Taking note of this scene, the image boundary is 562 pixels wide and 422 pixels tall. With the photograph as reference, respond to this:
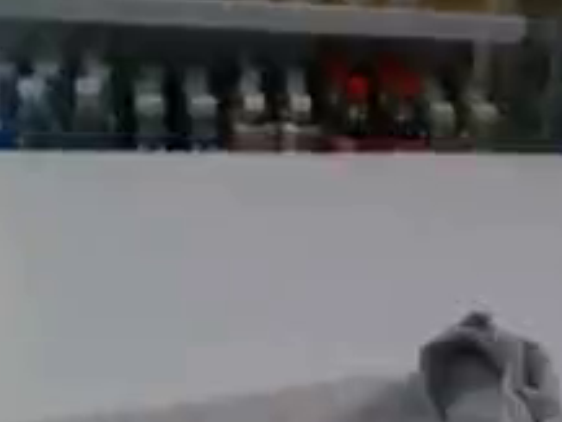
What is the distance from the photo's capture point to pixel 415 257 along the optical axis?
1.374 ft

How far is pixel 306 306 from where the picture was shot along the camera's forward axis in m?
0.376

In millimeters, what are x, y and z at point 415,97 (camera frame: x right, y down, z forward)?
(212, -178, 1332)

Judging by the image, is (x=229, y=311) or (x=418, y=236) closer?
(x=229, y=311)

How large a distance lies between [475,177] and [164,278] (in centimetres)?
20.7

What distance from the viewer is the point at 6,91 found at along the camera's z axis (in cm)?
132.8

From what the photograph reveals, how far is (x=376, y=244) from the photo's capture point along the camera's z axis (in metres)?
0.430

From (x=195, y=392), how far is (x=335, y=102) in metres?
1.040

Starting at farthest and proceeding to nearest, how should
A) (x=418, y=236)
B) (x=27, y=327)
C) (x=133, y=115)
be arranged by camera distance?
1. (x=133, y=115)
2. (x=418, y=236)
3. (x=27, y=327)

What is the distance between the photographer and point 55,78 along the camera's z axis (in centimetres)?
132.5

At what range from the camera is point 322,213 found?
1.506 feet

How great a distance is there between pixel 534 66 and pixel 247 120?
0.437 metres

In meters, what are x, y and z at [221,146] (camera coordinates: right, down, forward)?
(-0.081, -0.096, 1.341)

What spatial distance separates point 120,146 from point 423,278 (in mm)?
981

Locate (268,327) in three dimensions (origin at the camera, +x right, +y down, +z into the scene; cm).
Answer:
(-0.4, 4.8, 36.1)

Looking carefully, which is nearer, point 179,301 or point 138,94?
point 179,301

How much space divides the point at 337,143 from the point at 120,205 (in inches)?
35.00

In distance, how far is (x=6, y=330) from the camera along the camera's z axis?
36.0 cm

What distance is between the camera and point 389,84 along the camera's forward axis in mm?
1342

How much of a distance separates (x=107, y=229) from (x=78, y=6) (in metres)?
0.833

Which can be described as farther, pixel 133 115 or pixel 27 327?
pixel 133 115

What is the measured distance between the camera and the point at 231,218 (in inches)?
17.84

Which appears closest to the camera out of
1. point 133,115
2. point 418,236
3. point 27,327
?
point 27,327
